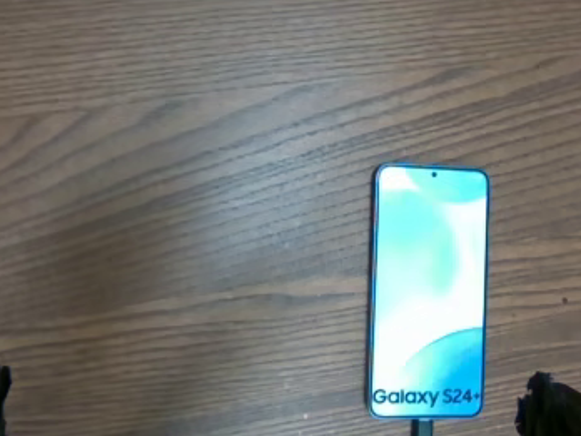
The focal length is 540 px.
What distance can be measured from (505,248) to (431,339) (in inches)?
3.13

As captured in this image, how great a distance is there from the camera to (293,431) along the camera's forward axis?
334 millimetres

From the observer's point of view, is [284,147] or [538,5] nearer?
[284,147]

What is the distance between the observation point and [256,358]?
1.086ft

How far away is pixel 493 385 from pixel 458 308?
60 mm

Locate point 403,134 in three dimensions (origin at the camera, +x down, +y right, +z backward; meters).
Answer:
(-0.053, 0.072, -0.350)

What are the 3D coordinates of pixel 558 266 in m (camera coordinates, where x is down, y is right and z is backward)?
(0.032, 0.179, -0.367)

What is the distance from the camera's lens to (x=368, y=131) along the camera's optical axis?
346 mm

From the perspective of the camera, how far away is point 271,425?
13.06 inches

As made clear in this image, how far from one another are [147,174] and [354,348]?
0.545ft

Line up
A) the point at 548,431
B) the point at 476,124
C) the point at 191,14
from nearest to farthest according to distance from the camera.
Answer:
the point at 548,431 → the point at 191,14 → the point at 476,124

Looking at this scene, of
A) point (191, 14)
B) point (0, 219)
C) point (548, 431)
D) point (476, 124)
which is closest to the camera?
point (548, 431)

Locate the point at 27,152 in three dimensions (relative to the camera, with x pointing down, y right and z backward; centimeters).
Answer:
(-3.8, -15.3, -31.1)

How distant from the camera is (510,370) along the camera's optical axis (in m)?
0.359

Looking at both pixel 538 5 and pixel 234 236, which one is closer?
pixel 234 236

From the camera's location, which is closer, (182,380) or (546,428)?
(546,428)

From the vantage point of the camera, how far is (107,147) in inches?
12.54

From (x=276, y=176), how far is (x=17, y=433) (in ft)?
0.698

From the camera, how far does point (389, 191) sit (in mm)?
338

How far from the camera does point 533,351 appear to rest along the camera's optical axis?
0.362 m

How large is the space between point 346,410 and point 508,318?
12.2 cm

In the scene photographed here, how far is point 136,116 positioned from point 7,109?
0.073 m

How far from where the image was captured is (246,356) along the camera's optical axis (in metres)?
0.330
